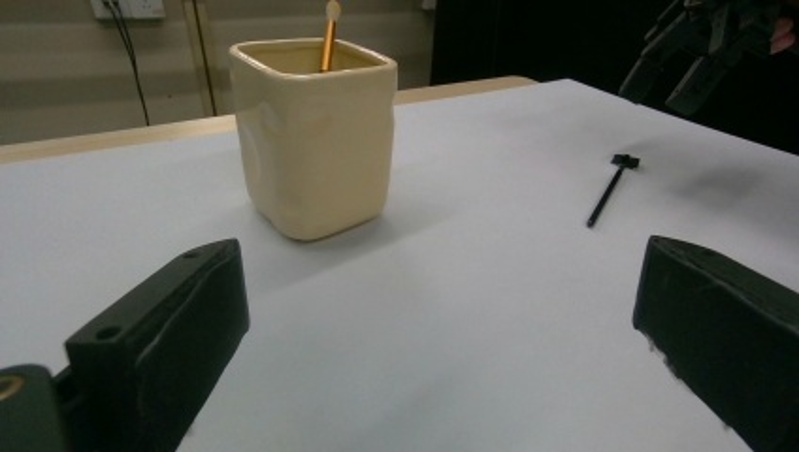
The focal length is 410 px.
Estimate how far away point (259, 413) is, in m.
0.177
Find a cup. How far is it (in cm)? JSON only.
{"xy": [315, 117], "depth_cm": 22.0}
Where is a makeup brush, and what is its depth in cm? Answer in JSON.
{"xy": [334, 19], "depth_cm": 27.8}
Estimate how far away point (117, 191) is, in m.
0.307
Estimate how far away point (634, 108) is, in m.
0.576
